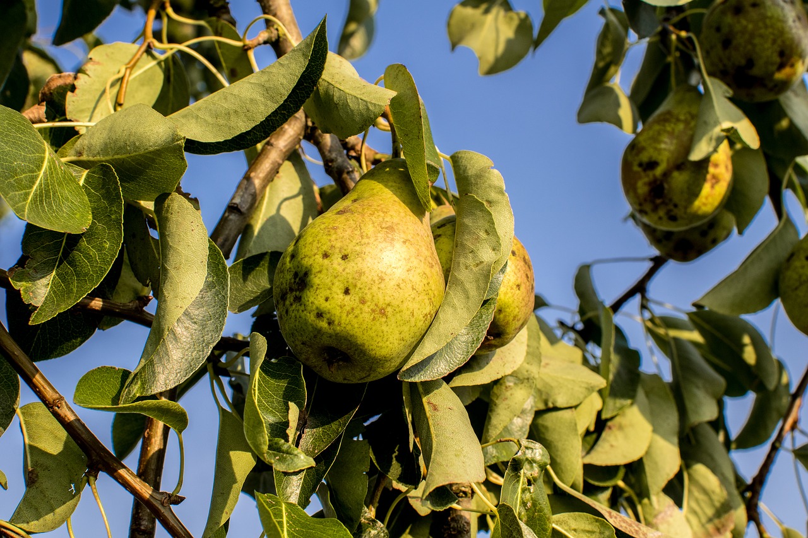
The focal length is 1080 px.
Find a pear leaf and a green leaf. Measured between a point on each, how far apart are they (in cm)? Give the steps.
Pear leaf: at (72, 252), depth ≈ 42.3 cm
Green leaf: at (181, 301), depth ≈ 40.2 cm
Offset across the image ≈ 5.1 cm
Depth offset = 42.3 − 40.2 = 2.1 cm
Straight-line distance = √(offset across the image² + depth offset²) = √(5.1² + 2.1²) = 5.5 cm
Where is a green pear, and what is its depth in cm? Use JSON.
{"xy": [361, 280], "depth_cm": 41.3}
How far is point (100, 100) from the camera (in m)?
0.559
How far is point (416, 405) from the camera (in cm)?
45.6
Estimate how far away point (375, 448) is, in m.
0.479
